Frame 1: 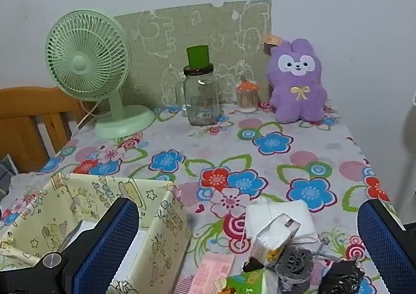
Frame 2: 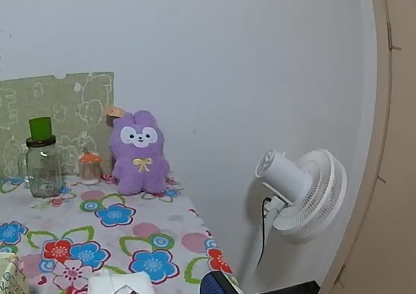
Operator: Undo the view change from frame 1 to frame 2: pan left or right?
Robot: left
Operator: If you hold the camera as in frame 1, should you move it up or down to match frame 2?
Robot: up
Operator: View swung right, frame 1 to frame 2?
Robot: yes
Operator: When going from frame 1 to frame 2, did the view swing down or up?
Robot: up
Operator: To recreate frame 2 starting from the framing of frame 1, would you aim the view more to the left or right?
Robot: right
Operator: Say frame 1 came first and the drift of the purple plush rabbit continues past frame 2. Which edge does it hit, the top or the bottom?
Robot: the bottom
